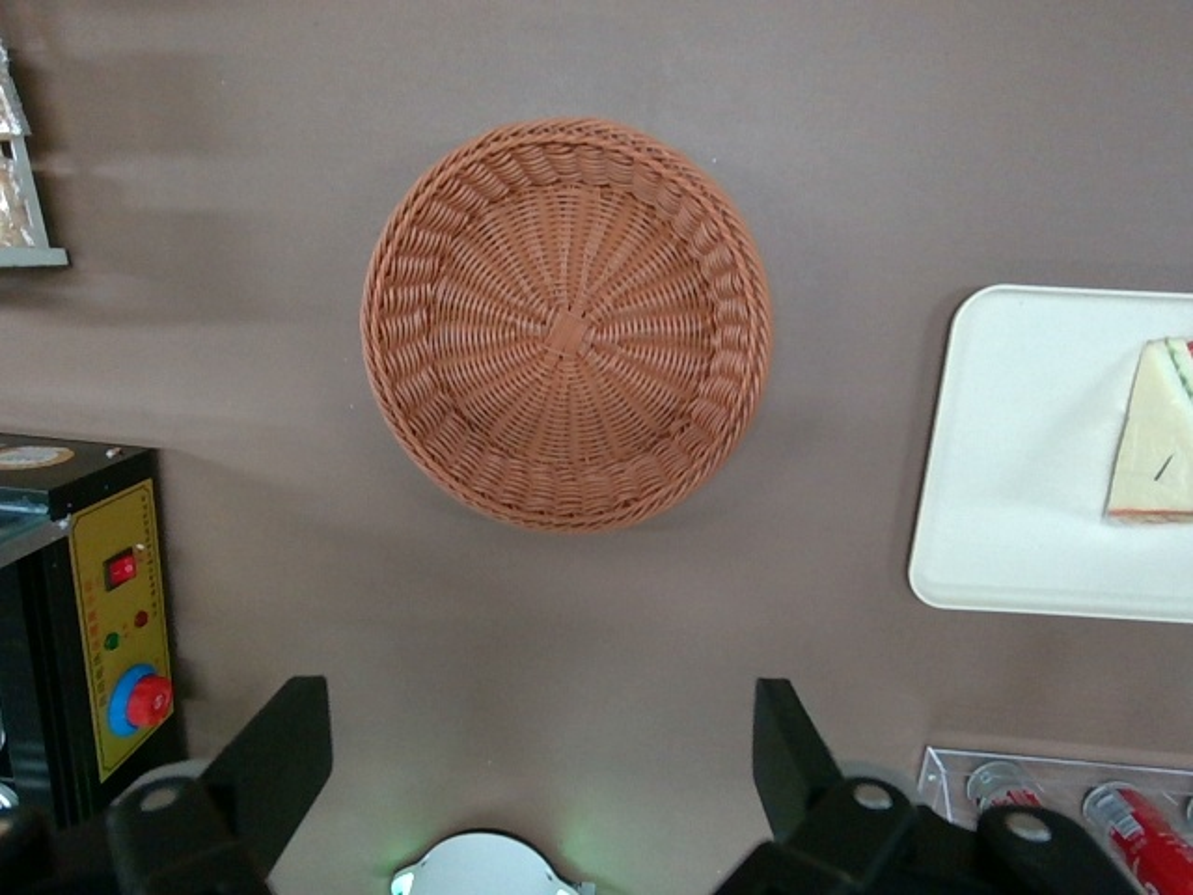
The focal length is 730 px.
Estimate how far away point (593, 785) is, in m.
0.684
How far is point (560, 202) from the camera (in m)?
0.528
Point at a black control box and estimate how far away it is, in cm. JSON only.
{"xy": [92, 634], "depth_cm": 55.2}
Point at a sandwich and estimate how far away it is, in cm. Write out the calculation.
Location: (1154, 433)
Edges: (1149, 342), (1149, 521)
Span in the image = 521 − 342 = 179 px
Actual span ≈ 13.9 cm
Depth = focal length × actual span ÷ span in the image = 730 × 13.9 ÷ 179 = 56.7 cm
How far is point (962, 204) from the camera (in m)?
0.526
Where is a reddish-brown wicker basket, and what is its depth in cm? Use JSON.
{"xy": [563, 349], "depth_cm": 56.0}
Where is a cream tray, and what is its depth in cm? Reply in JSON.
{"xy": [1024, 465], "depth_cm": 57.5}
